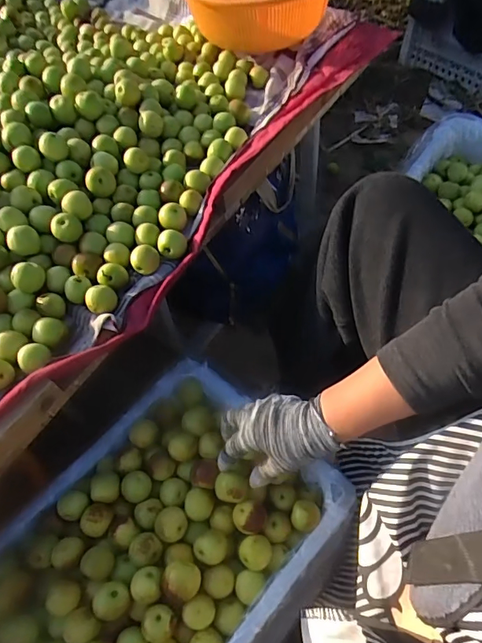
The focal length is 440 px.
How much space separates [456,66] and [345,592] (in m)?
1.520

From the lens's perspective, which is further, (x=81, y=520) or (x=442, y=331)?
(x=81, y=520)

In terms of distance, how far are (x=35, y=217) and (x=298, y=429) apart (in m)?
0.388

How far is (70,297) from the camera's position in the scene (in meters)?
0.498

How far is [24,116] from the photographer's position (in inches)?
23.70

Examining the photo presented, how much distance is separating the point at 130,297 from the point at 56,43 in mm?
622

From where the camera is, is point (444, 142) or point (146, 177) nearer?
point (146, 177)

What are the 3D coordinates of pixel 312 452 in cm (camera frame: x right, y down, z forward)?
(6.8, 12.6, 40.2)

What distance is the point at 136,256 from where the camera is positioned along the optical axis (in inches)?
20.17

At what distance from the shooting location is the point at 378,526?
408mm

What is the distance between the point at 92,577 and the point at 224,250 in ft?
1.797

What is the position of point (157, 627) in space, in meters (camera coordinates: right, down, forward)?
(-0.081, 0.300, 0.406)

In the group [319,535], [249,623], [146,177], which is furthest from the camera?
[146,177]

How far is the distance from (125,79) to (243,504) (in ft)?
1.897

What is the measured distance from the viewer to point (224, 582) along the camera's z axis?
44.0 cm

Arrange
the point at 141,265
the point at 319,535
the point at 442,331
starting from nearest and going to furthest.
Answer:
the point at 442,331 → the point at 319,535 → the point at 141,265

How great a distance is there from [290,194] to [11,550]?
68.9cm

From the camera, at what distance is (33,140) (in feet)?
1.910

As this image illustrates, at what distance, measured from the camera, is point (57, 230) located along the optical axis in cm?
51.8

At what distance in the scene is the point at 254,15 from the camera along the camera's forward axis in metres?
0.681

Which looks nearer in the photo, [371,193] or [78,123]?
[371,193]

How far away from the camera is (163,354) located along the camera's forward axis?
0.849 meters

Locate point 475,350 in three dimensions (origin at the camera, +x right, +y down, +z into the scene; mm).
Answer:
(179, 24, 328)
